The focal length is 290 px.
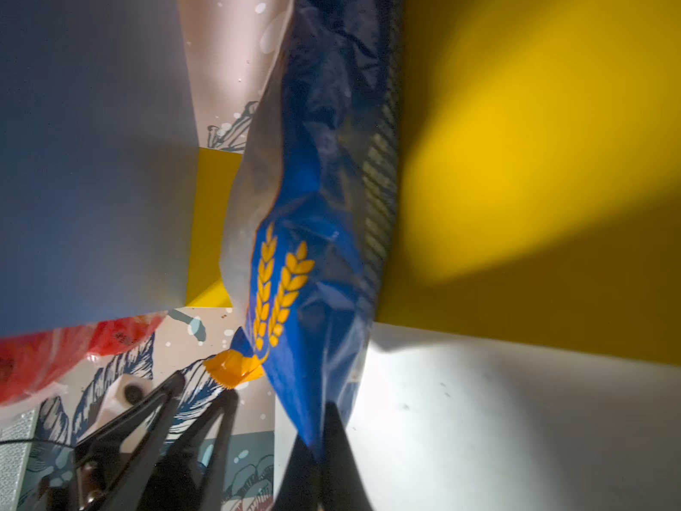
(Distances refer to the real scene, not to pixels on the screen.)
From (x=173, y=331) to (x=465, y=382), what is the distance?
0.508 metres

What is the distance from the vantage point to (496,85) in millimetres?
85

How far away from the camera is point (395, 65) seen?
11.9 cm

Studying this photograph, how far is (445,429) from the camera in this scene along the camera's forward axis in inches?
4.59

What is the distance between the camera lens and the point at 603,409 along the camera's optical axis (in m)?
0.071

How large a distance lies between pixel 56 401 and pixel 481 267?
59.8cm

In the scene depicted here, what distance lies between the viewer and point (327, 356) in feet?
0.277

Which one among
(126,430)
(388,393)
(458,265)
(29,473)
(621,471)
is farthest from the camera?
(29,473)

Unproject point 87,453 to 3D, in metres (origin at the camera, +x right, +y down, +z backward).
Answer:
(-0.157, 0.114, -0.170)

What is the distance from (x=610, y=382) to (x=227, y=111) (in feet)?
1.743

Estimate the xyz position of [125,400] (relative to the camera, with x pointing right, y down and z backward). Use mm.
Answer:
(-184, 116, -237)

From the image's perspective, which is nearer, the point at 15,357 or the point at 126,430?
the point at 15,357

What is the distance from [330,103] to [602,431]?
11.1 cm

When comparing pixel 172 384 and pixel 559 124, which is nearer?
pixel 559 124

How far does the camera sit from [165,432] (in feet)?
0.557

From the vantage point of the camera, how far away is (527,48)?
77 millimetres

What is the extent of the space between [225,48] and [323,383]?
43.1 centimetres

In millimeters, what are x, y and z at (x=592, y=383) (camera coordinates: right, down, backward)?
(59, 28, -73)

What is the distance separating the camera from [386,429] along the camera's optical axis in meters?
0.155

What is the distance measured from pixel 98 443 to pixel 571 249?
0.257 metres

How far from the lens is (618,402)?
0.069 metres

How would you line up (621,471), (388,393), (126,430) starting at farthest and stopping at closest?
(126,430) → (388,393) → (621,471)

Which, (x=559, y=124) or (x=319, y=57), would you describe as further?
(x=319, y=57)
